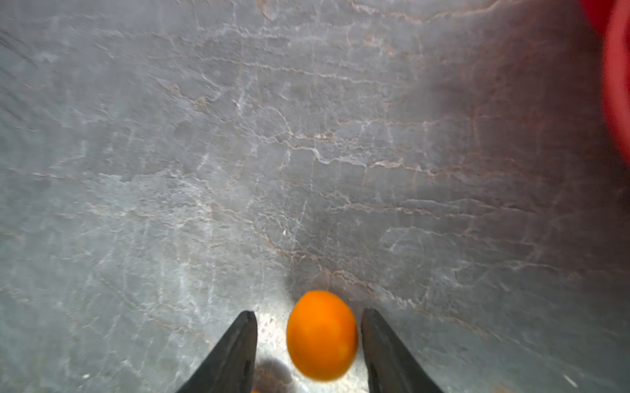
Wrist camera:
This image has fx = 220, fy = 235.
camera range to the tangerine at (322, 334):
3.5 inches
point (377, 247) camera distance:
4.4 inches
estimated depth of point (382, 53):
4.8 inches
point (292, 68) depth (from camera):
5.2 inches
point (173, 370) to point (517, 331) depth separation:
1.4 inches
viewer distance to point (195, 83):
5.8 inches
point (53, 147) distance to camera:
6.8 inches
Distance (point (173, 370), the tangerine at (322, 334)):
4.2 inches
